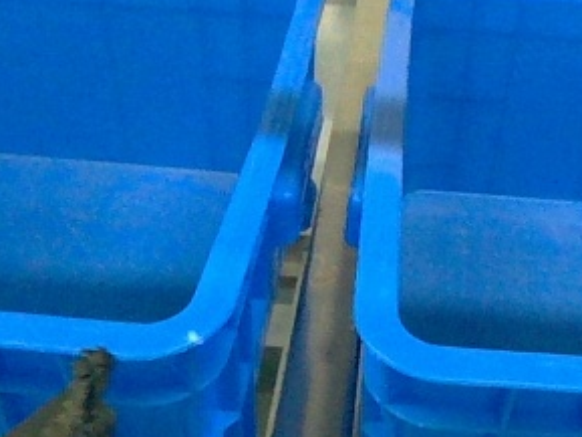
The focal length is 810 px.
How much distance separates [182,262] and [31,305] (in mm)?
93

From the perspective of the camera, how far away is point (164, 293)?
1.665 ft

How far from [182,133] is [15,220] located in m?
0.126

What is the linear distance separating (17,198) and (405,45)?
0.304 meters

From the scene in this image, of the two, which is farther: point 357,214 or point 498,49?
point 498,49

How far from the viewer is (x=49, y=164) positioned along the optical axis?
23.76 inches

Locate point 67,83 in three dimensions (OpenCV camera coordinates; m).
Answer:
(-0.152, -0.092, 0.566)

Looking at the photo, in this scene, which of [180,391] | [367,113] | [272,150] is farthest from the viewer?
[367,113]

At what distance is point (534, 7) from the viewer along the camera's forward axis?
1.578 ft

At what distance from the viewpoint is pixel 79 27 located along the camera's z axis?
53.7cm

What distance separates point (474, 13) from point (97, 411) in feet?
1.444

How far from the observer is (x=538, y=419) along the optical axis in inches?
10.02

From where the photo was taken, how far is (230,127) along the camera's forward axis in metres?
0.566

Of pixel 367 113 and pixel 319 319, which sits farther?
pixel 319 319

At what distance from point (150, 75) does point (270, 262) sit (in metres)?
0.223

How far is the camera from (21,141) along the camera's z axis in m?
0.605

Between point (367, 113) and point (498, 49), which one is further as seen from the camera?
point (498, 49)

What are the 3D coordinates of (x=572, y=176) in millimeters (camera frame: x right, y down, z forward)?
(197, -30, 551)

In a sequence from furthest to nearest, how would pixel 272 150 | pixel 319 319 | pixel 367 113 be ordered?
pixel 319 319 > pixel 367 113 > pixel 272 150

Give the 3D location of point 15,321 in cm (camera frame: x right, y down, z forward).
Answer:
(-8.9, 3.3, 26.8)

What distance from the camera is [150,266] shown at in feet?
1.722

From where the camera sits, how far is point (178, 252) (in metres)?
0.533

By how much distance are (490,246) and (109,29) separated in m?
0.287
